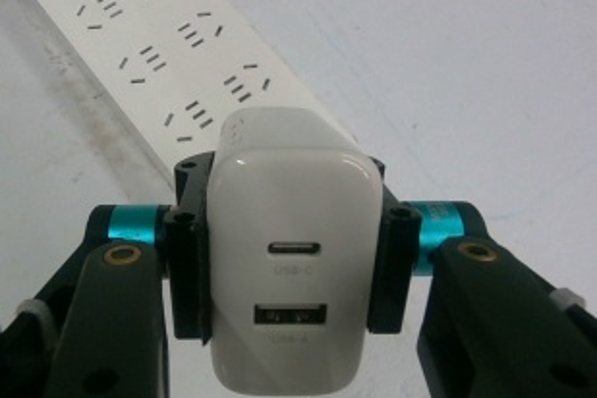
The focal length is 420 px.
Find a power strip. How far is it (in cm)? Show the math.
Pixel: (180, 60)
Edges: (120, 105), (240, 16)
Size in pixels = √((240 - 120)² + (105 - 16)²) = 149 px
Physical size ≈ 8.4 cm
Depth = focal length × physical size / size in pixels = 420 × 8.4 / 149 = 23.7 cm
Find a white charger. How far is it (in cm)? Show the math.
Pixel: (294, 186)
Edges: (211, 252), (373, 252)
Size in pixels = 373 - 211 = 162 px
Physical size ≈ 3.3 cm
Depth = focal length × physical size / size in pixels = 420 × 3.3 / 162 = 8.6 cm
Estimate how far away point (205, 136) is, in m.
0.215
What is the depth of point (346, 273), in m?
0.087
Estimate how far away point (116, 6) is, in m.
0.234
